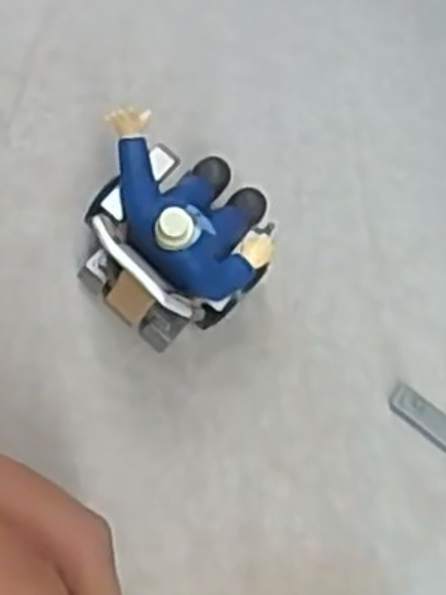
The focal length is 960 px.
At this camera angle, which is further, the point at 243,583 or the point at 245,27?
the point at 245,27

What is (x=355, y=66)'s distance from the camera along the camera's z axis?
1.017ft

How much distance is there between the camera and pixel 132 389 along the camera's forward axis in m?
0.273

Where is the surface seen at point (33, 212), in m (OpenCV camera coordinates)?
(-0.055, -0.025, 0.278)

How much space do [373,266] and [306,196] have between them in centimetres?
2.9

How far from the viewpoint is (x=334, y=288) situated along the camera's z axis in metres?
0.290

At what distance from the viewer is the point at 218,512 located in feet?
0.884

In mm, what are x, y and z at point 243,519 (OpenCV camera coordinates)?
(5, 59, 270)

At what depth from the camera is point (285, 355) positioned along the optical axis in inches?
11.14

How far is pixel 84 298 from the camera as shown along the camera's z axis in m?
0.274

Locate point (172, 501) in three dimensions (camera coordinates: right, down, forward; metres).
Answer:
(-0.014, 0.054, 0.268)

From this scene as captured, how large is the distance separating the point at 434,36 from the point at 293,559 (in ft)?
0.565

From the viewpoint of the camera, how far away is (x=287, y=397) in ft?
0.920

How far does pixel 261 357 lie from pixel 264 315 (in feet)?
0.040

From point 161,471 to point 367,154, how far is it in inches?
4.61

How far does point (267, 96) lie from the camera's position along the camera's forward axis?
0.985 feet

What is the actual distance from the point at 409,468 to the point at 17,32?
0.175m

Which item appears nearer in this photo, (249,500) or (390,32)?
(249,500)

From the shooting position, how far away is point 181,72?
297 millimetres
